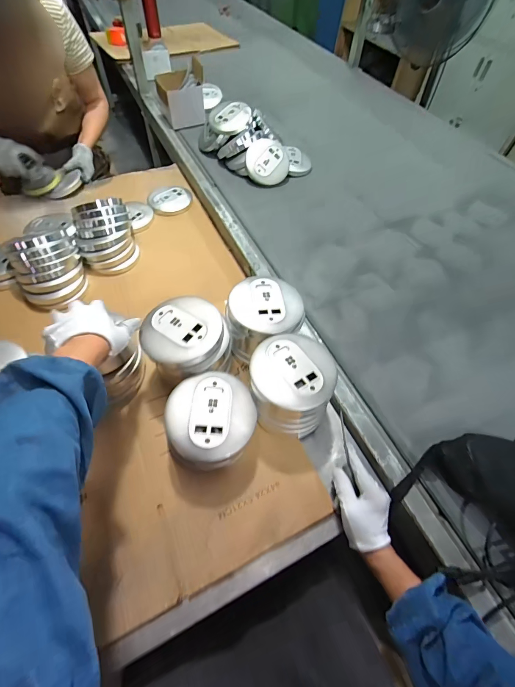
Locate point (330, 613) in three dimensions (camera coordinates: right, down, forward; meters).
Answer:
(0.106, 0.395, 0.459)

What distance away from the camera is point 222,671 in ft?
1.34

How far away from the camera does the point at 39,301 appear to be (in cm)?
68.8

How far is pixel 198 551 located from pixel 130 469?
157mm

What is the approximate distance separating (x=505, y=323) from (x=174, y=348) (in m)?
0.65

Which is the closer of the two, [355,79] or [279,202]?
[279,202]

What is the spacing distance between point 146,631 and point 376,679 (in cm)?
29.9

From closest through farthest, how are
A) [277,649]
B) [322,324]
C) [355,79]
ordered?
1. [277,649]
2. [322,324]
3. [355,79]

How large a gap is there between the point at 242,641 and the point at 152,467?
26.4 centimetres

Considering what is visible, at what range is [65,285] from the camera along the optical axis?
2.335 ft

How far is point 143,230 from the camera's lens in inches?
32.93

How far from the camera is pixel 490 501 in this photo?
43.6 centimetres

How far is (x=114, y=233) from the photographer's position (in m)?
0.76

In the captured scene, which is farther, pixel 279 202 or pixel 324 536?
pixel 279 202

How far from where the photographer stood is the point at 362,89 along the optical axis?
1.02 m

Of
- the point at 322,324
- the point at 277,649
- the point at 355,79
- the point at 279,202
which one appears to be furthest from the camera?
the point at 355,79

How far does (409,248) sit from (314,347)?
0.41m

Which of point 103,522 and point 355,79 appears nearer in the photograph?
point 103,522

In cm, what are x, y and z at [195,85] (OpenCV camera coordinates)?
(-19.0, -79.0, 96.3)

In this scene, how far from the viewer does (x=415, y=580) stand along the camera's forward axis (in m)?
0.39

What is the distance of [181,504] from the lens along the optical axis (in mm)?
467

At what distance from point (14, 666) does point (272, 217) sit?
833 mm

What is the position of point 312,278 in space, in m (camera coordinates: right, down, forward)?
(0.125, -0.146, 0.711)
